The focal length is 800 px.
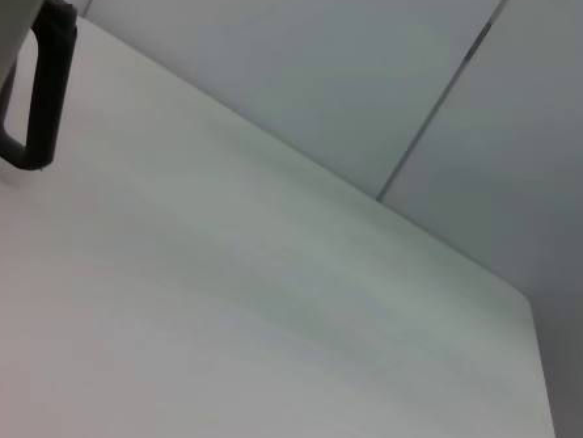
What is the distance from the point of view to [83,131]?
1.967ft

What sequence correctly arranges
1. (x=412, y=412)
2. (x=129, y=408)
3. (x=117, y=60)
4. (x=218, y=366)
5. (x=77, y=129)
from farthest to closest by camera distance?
(x=117, y=60)
(x=77, y=129)
(x=412, y=412)
(x=218, y=366)
(x=129, y=408)

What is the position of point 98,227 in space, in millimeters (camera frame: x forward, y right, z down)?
(474, -113, 5)

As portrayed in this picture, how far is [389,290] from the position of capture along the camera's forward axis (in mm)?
643

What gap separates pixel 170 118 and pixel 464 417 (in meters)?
0.390

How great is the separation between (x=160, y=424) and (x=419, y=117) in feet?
1.896

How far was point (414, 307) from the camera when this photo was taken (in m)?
0.638

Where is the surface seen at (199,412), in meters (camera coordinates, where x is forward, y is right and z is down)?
(0.364, -0.041, 0.088)

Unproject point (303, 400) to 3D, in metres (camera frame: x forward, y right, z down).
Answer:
(0.421, 0.006, 0.096)

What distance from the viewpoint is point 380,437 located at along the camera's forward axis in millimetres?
430

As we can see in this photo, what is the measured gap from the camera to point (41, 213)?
454 mm

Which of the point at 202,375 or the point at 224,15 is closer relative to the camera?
the point at 202,375

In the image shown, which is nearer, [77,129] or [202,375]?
[202,375]

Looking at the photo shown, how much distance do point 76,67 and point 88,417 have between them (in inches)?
18.62

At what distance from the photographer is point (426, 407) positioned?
491mm

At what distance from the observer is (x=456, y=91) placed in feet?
2.743

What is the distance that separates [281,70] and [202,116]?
0.123 meters

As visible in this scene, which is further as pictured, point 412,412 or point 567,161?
point 567,161

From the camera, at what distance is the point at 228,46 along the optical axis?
88.3cm

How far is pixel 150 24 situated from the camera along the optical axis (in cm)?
90.0

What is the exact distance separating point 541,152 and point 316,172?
9.30 inches

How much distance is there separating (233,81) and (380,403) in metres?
0.513

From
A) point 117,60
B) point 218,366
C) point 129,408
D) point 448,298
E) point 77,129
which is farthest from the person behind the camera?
point 117,60
